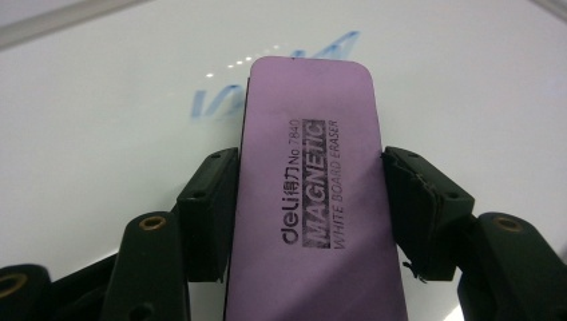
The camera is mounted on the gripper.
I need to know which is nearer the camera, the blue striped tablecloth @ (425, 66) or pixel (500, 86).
Can't see any blue striped tablecloth.
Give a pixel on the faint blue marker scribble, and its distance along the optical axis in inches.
(221, 100), 6 inches
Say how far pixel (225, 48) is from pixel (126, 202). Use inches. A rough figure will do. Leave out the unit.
4
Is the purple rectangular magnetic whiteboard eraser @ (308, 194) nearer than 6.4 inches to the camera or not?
Yes.
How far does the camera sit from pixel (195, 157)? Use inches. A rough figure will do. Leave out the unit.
5
